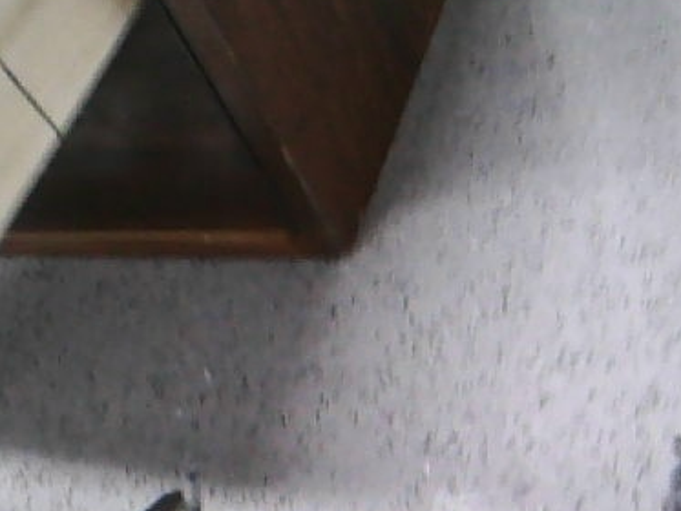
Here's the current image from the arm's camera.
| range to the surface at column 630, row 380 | 26.2 centimetres |
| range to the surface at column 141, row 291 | 37.3 centimetres |
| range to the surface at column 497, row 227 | 32.2 centimetres |
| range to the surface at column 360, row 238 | 34.5 centimetres |
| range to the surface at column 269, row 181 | 31.8 centimetres |
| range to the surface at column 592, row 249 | 30.0 centimetres |
